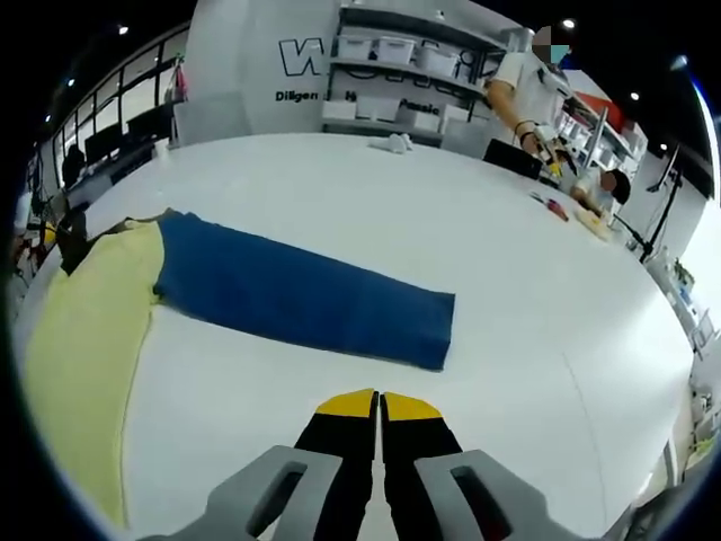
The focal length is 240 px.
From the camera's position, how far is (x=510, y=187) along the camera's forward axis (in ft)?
2.12

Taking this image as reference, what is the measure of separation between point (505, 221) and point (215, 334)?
0.50 m

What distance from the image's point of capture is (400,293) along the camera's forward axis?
22.5cm

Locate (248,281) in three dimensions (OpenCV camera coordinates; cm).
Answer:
(-11.9, -0.1, 20.7)

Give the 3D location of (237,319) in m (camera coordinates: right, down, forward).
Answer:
(-0.114, 0.031, 0.176)

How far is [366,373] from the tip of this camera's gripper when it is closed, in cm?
4.3

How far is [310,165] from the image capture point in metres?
0.48

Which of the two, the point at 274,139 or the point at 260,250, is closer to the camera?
the point at 260,250

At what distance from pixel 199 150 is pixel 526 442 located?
1099 mm

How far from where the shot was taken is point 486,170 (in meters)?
0.74

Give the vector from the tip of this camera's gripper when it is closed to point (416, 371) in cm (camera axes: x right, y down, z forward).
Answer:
(2.2, 1.3, 4.4)

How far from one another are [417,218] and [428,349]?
22.7cm

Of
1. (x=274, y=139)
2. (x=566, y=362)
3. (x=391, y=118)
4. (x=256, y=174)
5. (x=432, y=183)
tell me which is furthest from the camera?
(x=391, y=118)

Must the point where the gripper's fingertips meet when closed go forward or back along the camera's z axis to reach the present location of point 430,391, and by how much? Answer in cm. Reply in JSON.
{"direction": "forward", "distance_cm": 3.3}

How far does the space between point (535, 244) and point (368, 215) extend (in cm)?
31.5

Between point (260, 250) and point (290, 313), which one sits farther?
point (260, 250)

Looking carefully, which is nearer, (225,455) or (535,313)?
(225,455)

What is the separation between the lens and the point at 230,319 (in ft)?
0.57

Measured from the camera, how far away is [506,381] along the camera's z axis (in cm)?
17.0

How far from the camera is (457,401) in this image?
6.13 inches

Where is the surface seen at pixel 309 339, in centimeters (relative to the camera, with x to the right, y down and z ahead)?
(-4.9, 4.4, 17.6)

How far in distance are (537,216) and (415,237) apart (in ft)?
1.41

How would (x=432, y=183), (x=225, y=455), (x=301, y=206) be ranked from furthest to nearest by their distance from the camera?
(x=432, y=183), (x=301, y=206), (x=225, y=455)

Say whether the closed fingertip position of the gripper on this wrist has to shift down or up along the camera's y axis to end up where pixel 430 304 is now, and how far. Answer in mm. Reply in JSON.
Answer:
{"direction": "up", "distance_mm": 34}

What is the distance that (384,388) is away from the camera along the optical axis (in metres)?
0.16

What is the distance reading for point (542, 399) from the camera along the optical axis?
0.16 metres

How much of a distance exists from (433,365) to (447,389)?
0.074 ft
